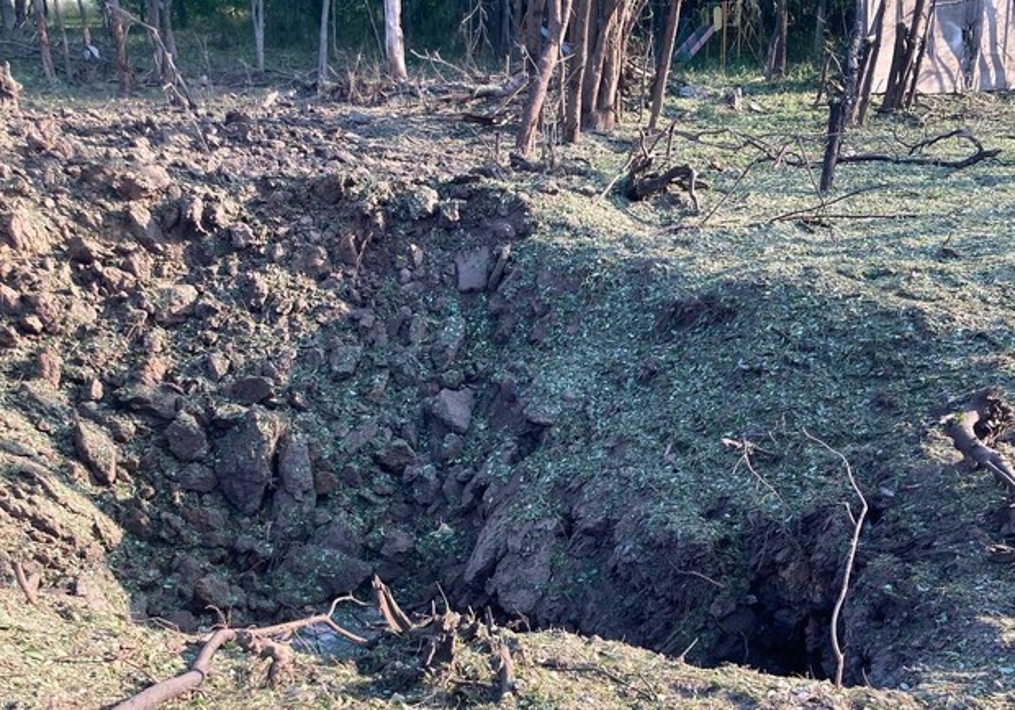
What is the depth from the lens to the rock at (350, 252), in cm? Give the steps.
Edge pixels: (346, 233), (352, 267)
Real size across the view ≈ 21.8 cm
Size in the image = sqrt((352 - 346)^2 + (267 - 233)^2) = 35 px
Focal length ≈ 1250 px
Distance from the camera = focal length * real size / size in the image = 1250 * 21.8 / 35 = 778.6 cm
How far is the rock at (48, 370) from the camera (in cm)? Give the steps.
Edge pixels: (49, 348), (49, 386)
Real size across the view ≈ 20.2 cm
Size in the image = 386 - 348 = 38 px
Distance from the camera = focal length * real size / size in the image = 1250 * 20.2 / 38 = 664.5 cm
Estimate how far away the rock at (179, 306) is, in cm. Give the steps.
Edge pixels: (154, 301), (196, 301)
Real size across the view ≈ 24.9 cm
Size in the image = 196 - 154 = 42 px
Distance from the camera = focal length * real size / size in the image = 1250 * 24.9 / 42 = 741.1 cm
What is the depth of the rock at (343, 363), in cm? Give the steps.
Edge pixels: (345, 344), (345, 378)
Real size across the view ≈ 20.4 cm
Size in the image = 378 - 344 = 34 px
Distance from the camera = focal length * real size / size in the image = 1250 * 20.4 / 34 = 750.0 cm
